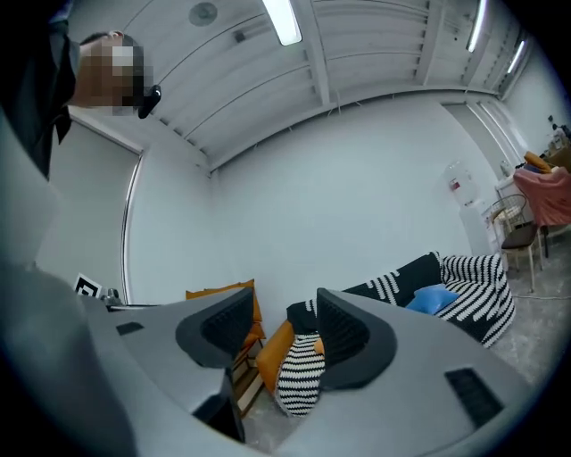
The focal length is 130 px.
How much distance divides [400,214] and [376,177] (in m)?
0.44

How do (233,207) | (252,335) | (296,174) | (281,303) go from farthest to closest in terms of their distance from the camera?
(233,207)
(296,174)
(281,303)
(252,335)

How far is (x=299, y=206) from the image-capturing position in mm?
1383

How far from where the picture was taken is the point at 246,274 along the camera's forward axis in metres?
1.43

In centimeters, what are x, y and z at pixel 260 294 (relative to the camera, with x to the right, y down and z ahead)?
(-28.5, 73.7, 133.8)

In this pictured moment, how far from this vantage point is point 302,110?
1387mm

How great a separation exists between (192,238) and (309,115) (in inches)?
78.23

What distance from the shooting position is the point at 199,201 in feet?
4.91

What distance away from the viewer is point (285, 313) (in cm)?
121.5

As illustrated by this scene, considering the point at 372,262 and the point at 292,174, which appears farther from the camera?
the point at 292,174

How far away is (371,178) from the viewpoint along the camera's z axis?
1187 mm

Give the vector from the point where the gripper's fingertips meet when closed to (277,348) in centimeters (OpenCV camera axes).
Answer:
(-5.2, 76.9, 61.5)

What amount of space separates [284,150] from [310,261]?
1367mm

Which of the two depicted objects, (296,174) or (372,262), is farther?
(296,174)

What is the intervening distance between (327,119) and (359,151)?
2.244 feet

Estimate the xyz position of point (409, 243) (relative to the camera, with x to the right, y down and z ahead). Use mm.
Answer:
(1107, 155, 971)

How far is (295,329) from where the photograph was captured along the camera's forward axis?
101.9 centimetres

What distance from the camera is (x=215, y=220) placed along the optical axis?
5.444 feet

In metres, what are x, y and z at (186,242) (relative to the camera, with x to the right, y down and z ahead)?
(-0.990, 0.161, 1.158)

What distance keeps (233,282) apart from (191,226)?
79.7 cm

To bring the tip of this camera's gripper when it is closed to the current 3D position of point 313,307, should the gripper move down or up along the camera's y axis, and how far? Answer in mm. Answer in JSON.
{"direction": "down", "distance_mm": 674}

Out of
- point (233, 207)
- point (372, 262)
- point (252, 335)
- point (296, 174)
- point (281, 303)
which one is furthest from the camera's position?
point (233, 207)

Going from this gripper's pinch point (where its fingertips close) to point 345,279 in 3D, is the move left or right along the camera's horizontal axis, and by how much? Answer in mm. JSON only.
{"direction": "right", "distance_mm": 534}

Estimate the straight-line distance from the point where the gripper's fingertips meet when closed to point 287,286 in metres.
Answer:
1.28

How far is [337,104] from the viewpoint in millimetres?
1301

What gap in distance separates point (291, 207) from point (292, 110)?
4.284 ft
